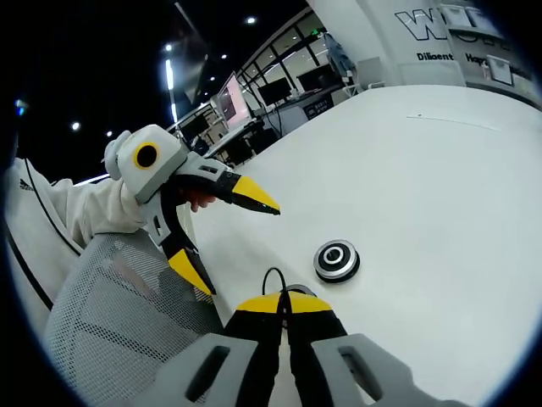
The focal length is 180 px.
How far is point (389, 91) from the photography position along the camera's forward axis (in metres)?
0.619

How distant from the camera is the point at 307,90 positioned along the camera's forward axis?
269.4 cm

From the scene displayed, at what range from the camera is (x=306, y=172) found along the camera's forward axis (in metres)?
0.352

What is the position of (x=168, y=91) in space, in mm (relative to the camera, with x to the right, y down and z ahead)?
(-2511, -2660, 2887)

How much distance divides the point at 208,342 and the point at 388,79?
250.1 centimetres

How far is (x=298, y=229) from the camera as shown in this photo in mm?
239

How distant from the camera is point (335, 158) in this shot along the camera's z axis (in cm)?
34.2

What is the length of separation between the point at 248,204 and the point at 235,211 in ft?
0.721

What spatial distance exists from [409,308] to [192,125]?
400.5cm

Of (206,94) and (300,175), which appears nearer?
(300,175)

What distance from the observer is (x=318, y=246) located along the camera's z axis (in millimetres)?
201

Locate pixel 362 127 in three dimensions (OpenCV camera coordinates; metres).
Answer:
(0.220, -0.212, 0.402)

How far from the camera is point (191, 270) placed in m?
0.136

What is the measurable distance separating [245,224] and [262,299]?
0.235 metres

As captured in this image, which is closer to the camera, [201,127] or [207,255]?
[207,255]

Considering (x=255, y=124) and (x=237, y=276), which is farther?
(x=255, y=124)

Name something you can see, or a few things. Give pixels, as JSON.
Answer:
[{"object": "thin black rubber ring", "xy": [269, 273]}]

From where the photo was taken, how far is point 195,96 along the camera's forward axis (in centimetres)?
73.6
